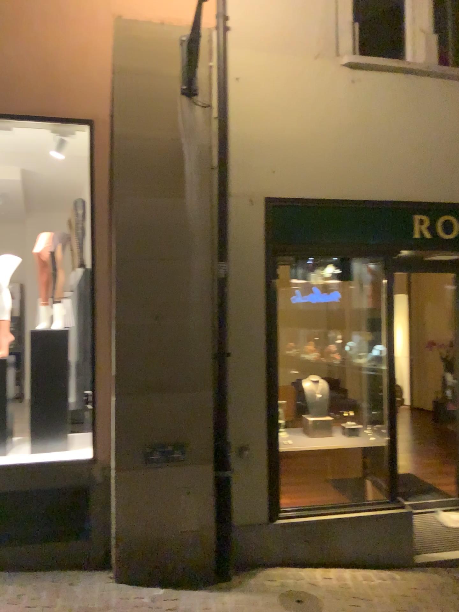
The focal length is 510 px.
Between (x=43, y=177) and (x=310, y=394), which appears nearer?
(x=310, y=394)

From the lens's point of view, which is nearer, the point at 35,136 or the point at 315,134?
the point at 35,136

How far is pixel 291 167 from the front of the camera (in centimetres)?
395

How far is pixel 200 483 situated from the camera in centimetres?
357

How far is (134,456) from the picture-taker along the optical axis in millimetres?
3480

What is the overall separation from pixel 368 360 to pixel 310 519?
1582 mm

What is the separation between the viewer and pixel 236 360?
3834 mm

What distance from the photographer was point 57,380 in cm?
375

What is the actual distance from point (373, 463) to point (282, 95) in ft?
10.5

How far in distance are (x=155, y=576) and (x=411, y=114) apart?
157 inches

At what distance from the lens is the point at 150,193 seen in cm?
363

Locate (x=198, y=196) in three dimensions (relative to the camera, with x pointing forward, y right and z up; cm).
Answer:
(371, -22, 76)

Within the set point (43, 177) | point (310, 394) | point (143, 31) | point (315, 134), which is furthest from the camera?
point (43, 177)

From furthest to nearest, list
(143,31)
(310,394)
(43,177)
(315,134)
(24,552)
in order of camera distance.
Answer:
1. (43,177)
2. (310,394)
3. (315,134)
4. (143,31)
5. (24,552)

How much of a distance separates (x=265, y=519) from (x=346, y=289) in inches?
86.2

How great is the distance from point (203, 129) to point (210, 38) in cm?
68

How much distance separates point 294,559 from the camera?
152 inches

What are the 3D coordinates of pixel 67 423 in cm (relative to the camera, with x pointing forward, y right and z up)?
(377, -120, -92)

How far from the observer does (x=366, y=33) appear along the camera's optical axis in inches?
161

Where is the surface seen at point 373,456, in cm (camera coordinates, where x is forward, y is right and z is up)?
(444, 126, -138)

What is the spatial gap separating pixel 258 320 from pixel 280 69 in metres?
1.95

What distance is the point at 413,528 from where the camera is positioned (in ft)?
14.6

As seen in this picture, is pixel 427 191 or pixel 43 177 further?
pixel 43 177
